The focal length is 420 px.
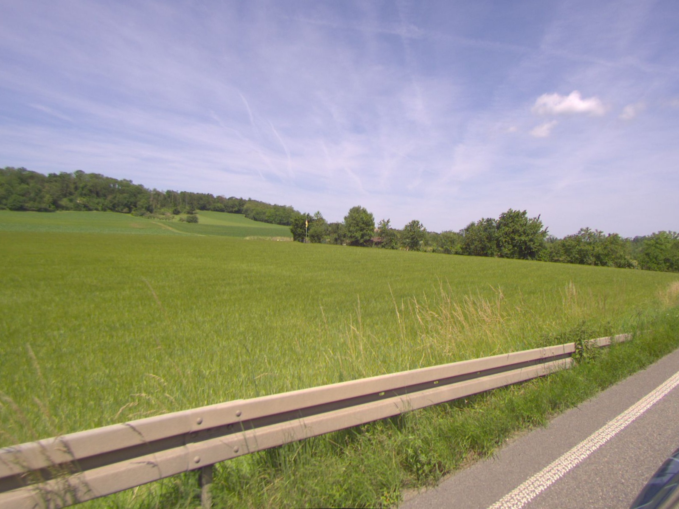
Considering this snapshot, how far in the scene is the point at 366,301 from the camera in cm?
1772

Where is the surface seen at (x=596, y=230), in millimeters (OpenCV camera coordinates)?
(44167, -3995, 71998)

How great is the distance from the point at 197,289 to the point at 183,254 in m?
22.4

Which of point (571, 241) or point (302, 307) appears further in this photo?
point (571, 241)

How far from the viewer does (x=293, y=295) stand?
18471mm

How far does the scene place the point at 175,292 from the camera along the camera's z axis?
18604mm

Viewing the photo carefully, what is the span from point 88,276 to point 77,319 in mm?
11232

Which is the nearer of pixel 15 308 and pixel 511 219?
pixel 15 308

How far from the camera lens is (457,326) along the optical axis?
539 inches

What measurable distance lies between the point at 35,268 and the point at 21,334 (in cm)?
1695

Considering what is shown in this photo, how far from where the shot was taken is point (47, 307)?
561 inches

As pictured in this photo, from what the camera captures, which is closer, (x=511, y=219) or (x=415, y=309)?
(x=415, y=309)

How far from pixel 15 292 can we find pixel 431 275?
23427 mm

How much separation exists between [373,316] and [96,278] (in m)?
15.6

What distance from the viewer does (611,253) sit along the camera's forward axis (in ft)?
236

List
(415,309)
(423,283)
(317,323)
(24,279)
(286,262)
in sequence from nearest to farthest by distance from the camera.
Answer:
(317,323) → (415,309) → (24,279) → (423,283) → (286,262)

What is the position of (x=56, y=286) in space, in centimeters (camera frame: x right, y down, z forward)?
(-1258, 136, 1887)

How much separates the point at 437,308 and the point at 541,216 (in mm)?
69804

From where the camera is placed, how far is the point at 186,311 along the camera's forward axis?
47.6 ft

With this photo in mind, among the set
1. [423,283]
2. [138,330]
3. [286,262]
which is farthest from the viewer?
[286,262]

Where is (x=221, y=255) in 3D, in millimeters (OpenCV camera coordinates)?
(-10931, 126, 39143)

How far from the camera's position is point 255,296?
704 inches

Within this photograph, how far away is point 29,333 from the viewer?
10.9 m
